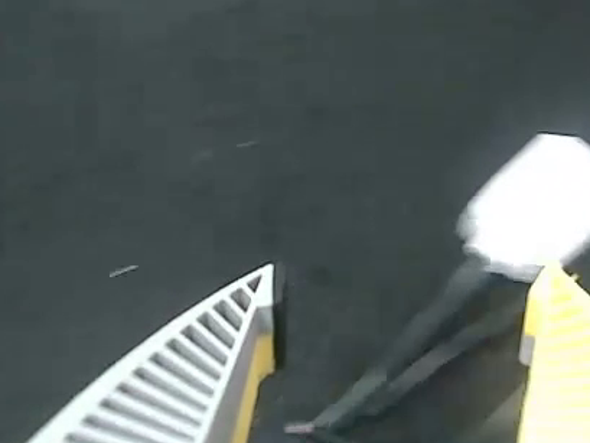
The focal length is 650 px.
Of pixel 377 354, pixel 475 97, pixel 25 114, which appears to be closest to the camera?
pixel 377 354

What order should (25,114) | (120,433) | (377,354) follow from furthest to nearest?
(25,114)
(377,354)
(120,433)

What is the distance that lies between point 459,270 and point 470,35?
10.6 centimetres

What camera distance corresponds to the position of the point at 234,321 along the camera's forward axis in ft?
0.369

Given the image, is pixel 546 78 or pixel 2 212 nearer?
pixel 2 212

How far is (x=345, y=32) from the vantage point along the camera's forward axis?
26.0cm

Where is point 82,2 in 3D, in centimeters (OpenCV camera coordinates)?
(-8.4, -8.6, 25.5)

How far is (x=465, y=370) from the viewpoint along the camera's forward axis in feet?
0.670

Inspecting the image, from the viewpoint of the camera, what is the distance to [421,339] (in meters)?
0.206

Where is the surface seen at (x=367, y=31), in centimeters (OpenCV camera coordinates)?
(2.9, -7.8, 26.2)

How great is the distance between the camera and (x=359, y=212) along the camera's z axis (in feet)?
0.738

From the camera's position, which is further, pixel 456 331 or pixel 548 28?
pixel 548 28

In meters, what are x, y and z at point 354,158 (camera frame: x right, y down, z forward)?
(0.021, -0.023, 0.234)

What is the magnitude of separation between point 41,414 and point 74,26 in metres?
0.142

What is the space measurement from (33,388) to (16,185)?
6.7cm

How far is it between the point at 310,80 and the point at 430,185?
2.41 inches

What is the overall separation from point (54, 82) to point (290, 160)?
0.297 feet

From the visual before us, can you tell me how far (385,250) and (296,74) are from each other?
0.078 metres

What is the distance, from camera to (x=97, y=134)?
0.754 ft

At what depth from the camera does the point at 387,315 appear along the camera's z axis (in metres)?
0.210

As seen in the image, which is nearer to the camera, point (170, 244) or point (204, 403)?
point (204, 403)

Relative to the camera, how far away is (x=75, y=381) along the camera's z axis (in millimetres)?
194

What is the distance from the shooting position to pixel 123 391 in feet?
0.314
